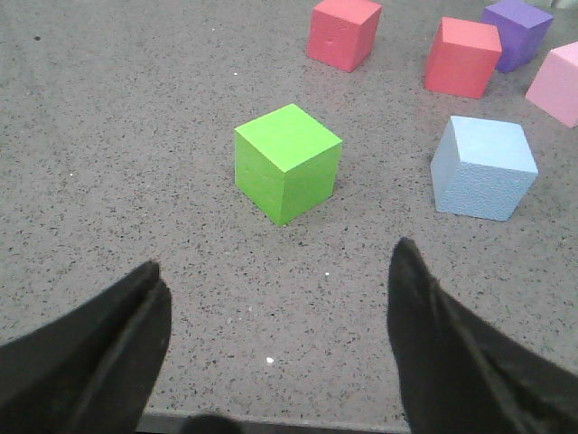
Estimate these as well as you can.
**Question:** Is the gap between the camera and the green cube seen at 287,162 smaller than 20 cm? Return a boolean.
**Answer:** false

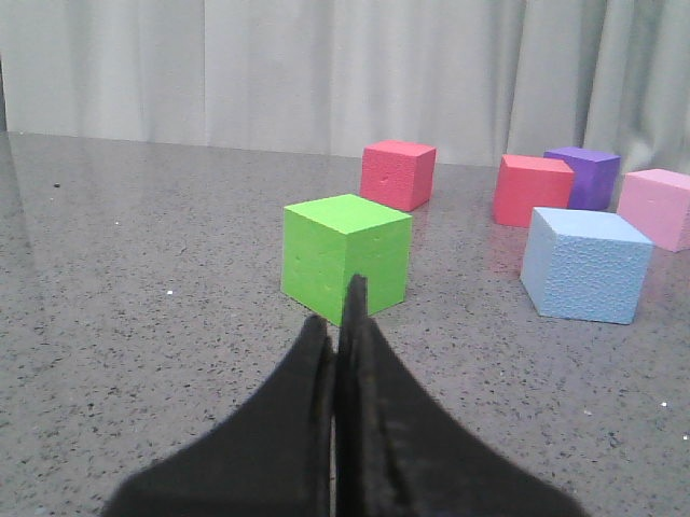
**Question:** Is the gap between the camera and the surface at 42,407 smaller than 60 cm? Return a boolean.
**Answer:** true

